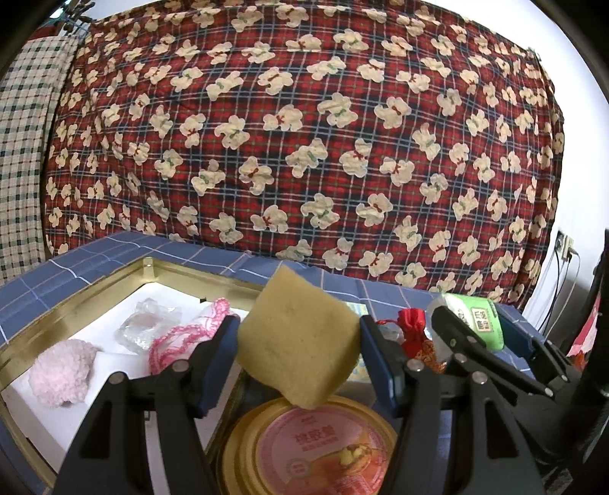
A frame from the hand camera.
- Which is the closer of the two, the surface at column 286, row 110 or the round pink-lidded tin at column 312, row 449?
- The closer one is the round pink-lidded tin at column 312, row 449.
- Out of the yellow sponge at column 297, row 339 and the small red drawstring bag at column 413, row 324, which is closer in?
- the yellow sponge
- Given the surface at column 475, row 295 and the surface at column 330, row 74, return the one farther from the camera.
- Probably the surface at column 475, row 295.
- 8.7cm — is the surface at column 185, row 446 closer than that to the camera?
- Yes.
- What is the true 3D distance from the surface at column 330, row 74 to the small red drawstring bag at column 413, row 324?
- About 45cm apart.
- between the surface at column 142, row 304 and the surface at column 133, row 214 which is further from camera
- Probably the surface at column 133, row 214.
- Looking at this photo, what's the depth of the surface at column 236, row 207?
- That's 45cm.
